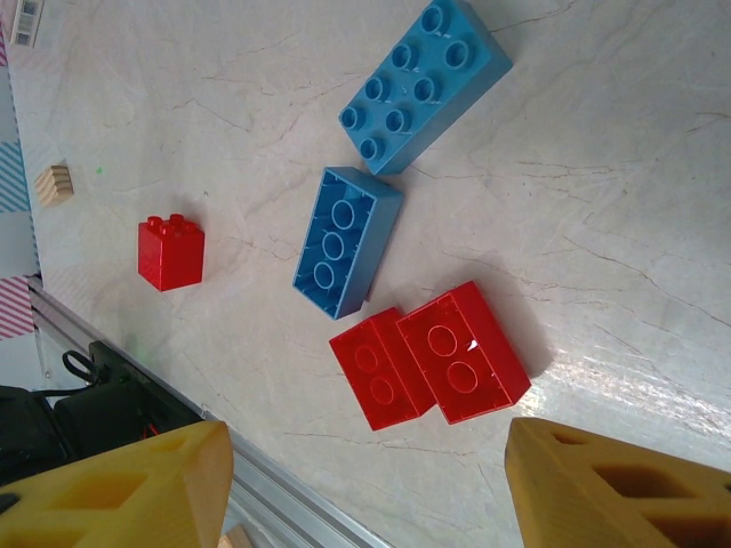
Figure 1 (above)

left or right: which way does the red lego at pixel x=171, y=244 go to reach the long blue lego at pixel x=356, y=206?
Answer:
right
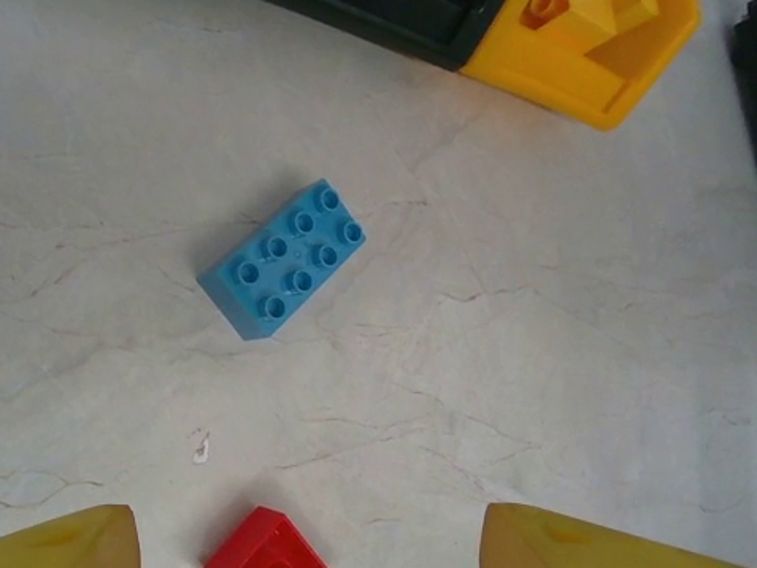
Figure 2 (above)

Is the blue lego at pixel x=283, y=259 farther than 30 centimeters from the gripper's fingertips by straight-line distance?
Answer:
no
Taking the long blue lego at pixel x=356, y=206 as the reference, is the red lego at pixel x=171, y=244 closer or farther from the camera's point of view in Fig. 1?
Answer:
farther
